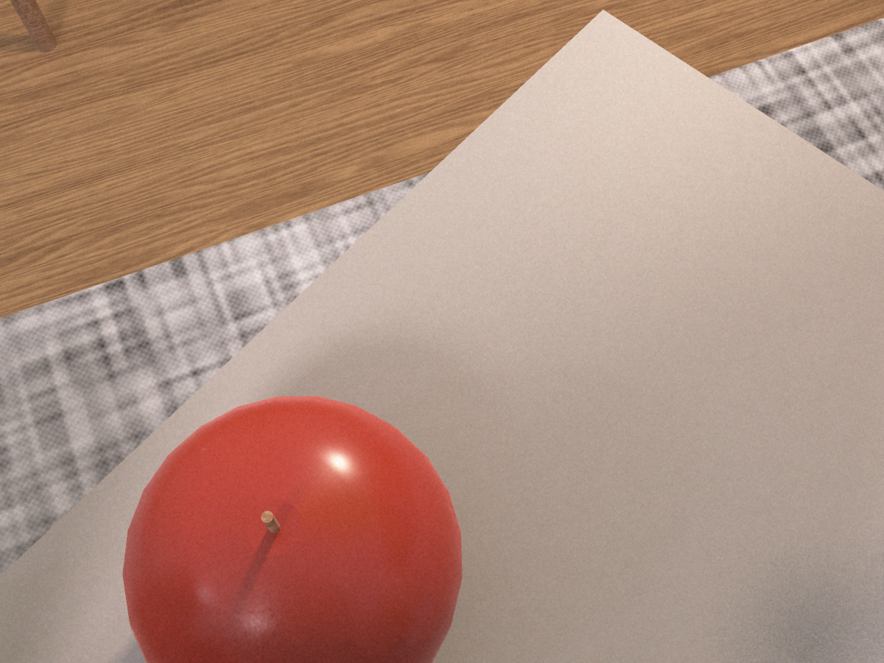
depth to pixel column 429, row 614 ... 21 cm
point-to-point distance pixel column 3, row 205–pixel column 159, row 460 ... 100 cm
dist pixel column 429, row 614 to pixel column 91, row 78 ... 119 cm
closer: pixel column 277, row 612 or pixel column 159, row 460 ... Pixel column 277, row 612
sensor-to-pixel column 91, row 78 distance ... 124 cm
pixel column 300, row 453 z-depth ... 21 cm
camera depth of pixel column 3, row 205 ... 115 cm
